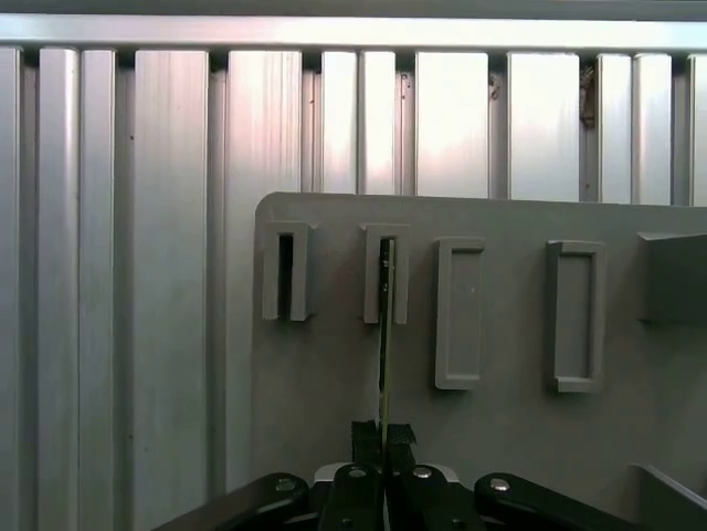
Query: For this image, determine the depth of the spot at (46, 157). Use millimeters.
Result: 185 millimetres
Query: For this image, determine the depth of the spot at (516, 362). Use millimeters.
Result: 177 millimetres
Query: For this image, determine the depth of the spot at (571, 507). Use millimeters.
Result: 95 millimetres
Query: For this image, determine the depth of the spot at (103, 428). Use millimeters.
Result: 184 millimetres
Query: For this image, determine the depth of the spot at (689, 468). Use millimeters.
Result: 178 millimetres
Query: For this image, determine the depth of the spot at (18, 204). Use millimeters.
Result: 184 millimetres
Query: Can you estimate how far the spot at (46, 157) is from the spot at (516, 362)? Use millimeters.
Result: 215 millimetres
Query: Estimate depth: the spot at (122, 367). Use millimeters.
Result: 185 millimetres
